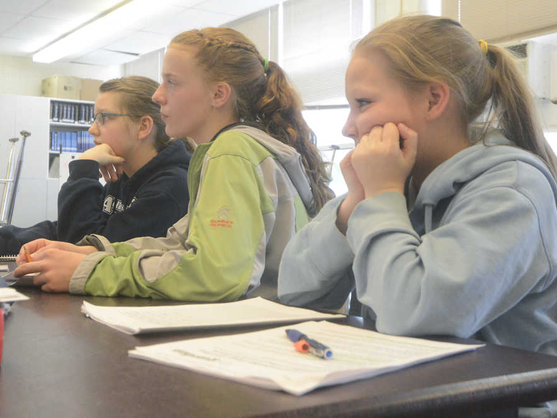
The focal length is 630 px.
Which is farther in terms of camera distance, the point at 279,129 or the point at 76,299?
the point at 279,129

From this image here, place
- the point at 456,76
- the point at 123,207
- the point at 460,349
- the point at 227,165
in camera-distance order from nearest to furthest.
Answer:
the point at 460,349
the point at 456,76
the point at 227,165
the point at 123,207

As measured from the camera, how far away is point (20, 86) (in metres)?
7.74

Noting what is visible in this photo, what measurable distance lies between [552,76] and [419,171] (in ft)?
10.8

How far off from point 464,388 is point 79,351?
0.35m

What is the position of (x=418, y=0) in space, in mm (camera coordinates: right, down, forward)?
(997, -1485, 4478)

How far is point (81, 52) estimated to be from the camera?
7.50 m

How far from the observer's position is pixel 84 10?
607cm

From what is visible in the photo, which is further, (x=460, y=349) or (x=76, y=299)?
(x=76, y=299)

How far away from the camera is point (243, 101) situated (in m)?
1.56

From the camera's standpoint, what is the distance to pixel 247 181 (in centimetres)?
119

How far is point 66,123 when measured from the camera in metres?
7.39

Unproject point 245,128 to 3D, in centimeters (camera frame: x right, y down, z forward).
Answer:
(-7, -17, 136)

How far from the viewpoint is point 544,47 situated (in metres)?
3.85

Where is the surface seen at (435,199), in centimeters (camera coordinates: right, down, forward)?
(22, -1, 88)

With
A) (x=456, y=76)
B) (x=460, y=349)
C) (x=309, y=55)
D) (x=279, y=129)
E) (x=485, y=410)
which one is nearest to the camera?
(x=485, y=410)

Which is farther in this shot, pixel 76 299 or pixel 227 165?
pixel 227 165

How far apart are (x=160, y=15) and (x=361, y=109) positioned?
5506 mm

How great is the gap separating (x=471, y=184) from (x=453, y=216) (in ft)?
0.18

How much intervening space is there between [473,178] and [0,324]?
0.62 m

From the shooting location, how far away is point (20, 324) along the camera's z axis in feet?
2.45

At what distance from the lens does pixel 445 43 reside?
973 mm

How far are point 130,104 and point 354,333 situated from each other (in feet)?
4.86
